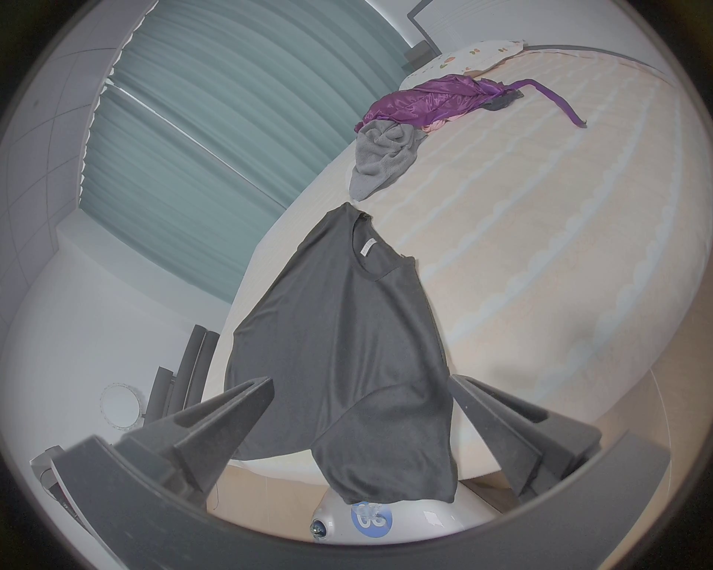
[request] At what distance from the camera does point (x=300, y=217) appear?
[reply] Point (x=300, y=217) sits about 81.0 centimeters away.
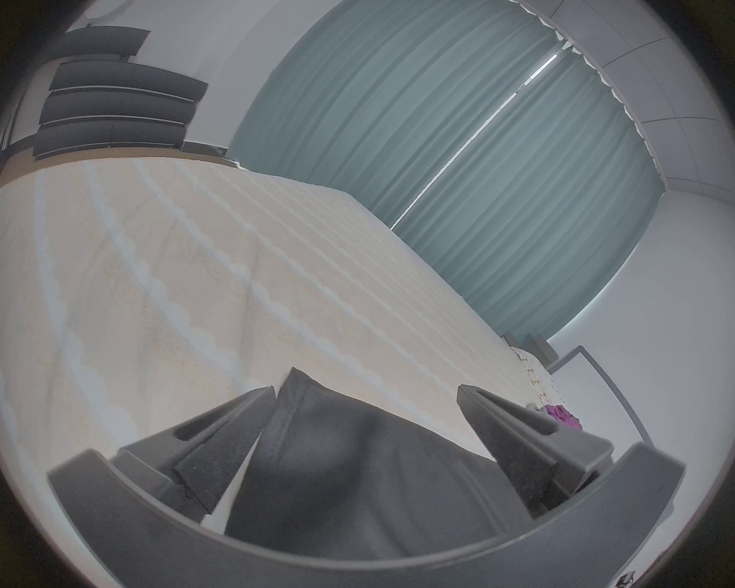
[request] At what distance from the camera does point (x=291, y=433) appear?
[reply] Point (x=291, y=433) sits about 10.2 centimeters away.
